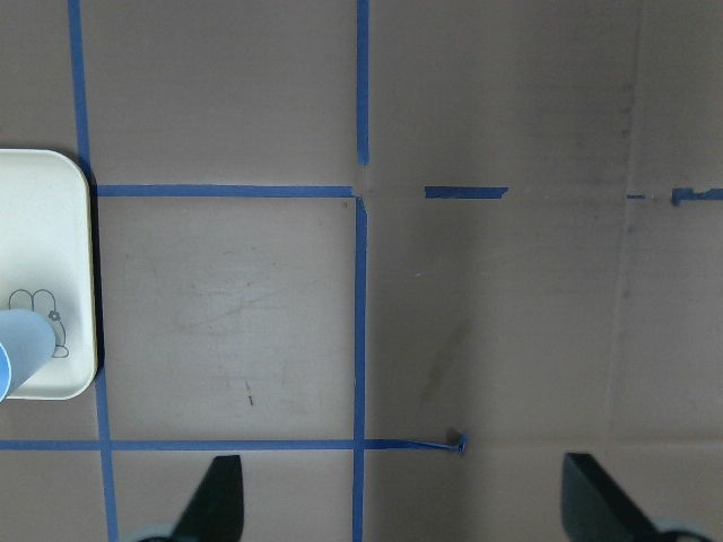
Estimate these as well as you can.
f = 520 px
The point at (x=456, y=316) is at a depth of 48.3 cm.
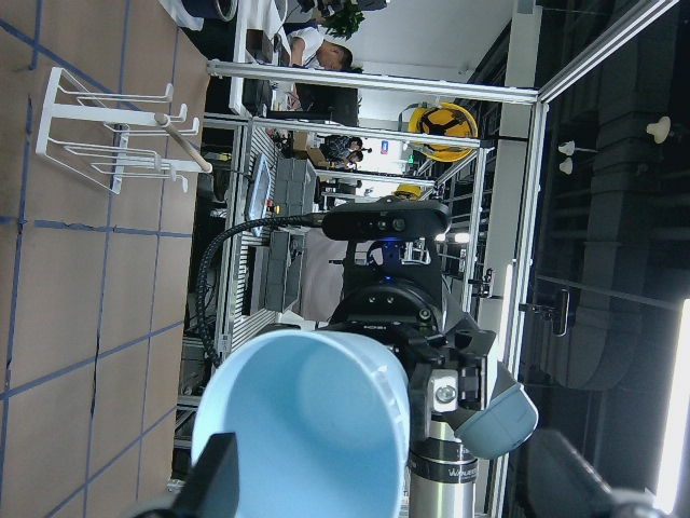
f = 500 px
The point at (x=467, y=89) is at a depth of 135.2 cm.
